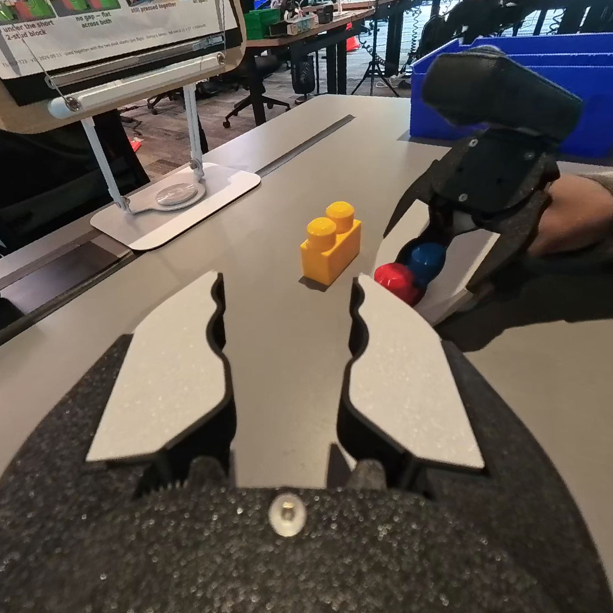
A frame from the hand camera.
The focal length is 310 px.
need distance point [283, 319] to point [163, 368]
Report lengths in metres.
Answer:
Around 0.205 m.
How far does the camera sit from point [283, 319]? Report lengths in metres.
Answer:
0.283 m.
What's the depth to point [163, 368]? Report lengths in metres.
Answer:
It's 0.078 m away.
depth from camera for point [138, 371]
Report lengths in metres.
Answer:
It's roughly 0.077 m from the lens.
